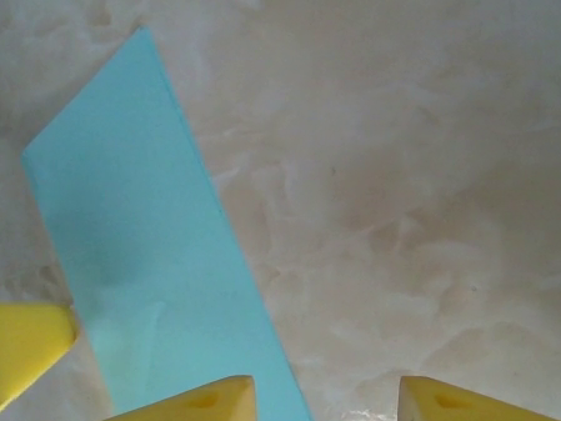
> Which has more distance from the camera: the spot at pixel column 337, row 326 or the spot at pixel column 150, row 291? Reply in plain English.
The spot at pixel column 150, row 291, it's more distant.
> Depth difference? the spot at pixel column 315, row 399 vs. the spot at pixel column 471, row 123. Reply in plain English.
That's about 37mm.
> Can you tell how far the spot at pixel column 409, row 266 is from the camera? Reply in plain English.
Maybe 128mm.
